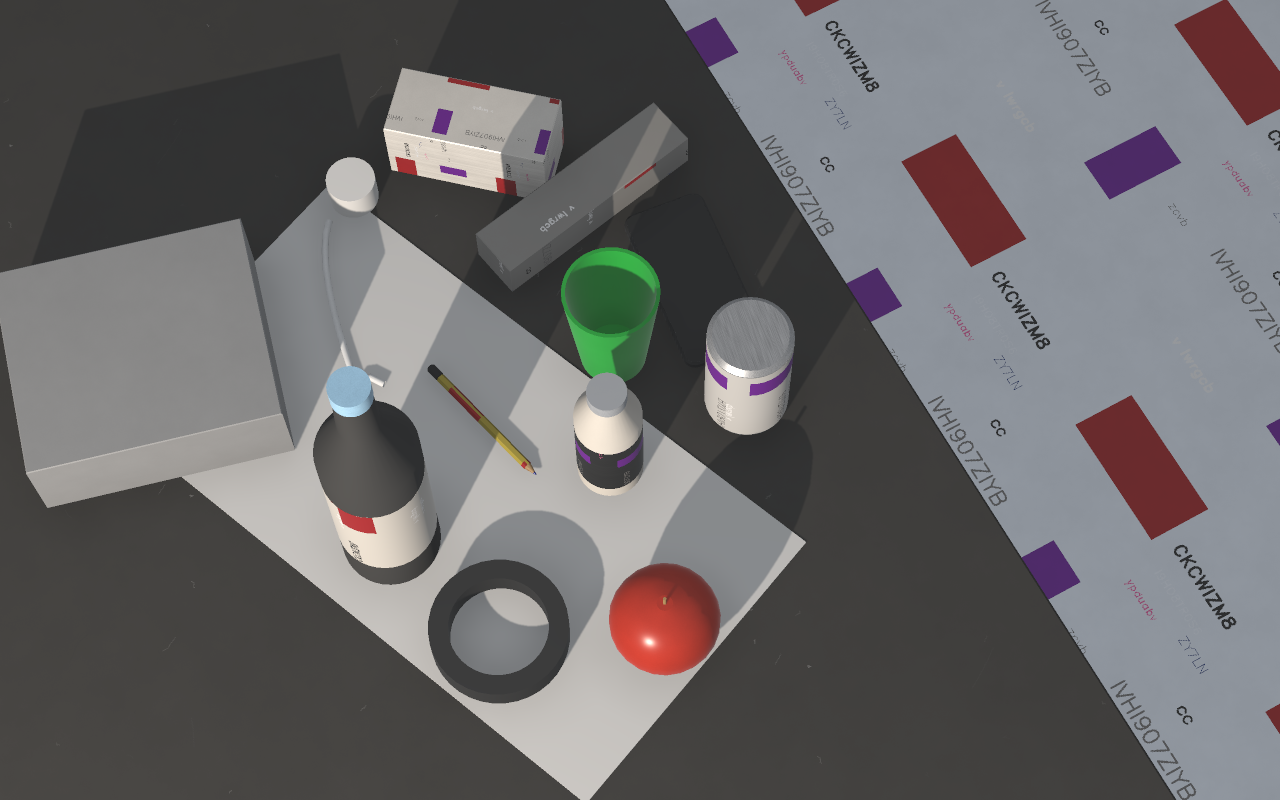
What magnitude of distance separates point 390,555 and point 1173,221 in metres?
1.301

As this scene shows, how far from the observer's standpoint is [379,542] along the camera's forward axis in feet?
6.347

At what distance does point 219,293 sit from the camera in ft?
6.683

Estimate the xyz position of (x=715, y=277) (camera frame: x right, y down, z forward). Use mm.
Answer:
(60, -98, 2114)

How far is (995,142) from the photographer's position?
2.995 metres

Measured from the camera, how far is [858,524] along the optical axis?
2.041 meters

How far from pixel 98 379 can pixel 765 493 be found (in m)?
0.518

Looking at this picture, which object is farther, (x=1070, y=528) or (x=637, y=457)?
(x=1070, y=528)

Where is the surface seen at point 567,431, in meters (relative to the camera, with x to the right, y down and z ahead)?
(-0.057, 0.025, 2.072)

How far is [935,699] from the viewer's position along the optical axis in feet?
6.519

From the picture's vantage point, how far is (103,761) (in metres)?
1.974

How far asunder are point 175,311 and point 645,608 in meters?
0.433

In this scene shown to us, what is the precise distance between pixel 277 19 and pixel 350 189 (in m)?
0.192

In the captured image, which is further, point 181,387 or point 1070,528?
point 1070,528

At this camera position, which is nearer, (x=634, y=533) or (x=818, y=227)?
(x=634, y=533)

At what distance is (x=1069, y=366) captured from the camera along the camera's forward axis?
2.888 m

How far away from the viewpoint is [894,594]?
2.019m

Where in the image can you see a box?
(473,133)
